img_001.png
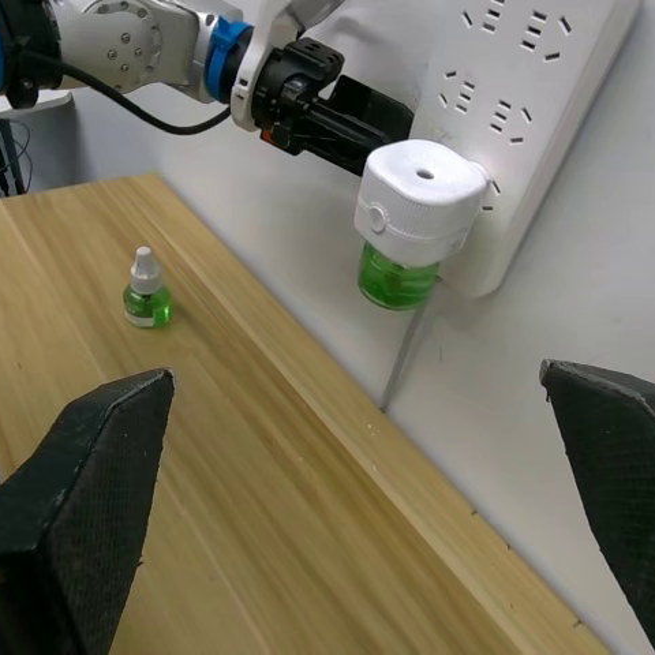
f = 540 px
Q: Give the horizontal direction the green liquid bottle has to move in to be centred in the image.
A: right
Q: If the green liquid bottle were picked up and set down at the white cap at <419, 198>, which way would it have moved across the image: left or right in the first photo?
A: right
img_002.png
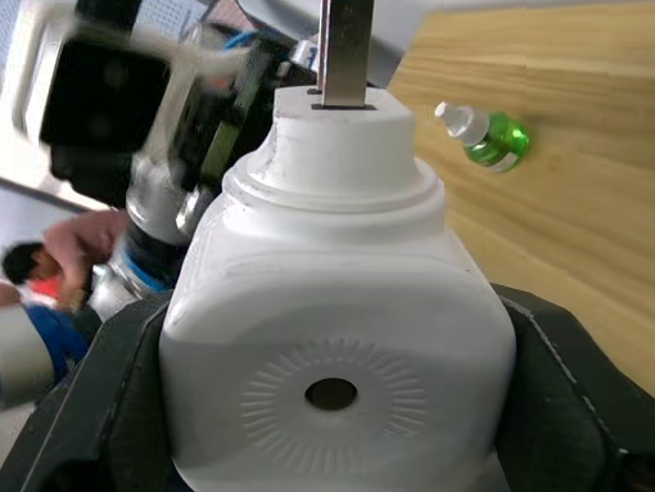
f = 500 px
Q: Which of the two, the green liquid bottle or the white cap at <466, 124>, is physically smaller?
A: the white cap
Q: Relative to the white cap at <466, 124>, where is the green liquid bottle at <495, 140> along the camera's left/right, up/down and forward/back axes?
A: right by 0.024 m, down by 0.012 m and forward by 0.005 m
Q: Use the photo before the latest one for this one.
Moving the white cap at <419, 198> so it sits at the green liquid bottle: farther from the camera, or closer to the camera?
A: farther
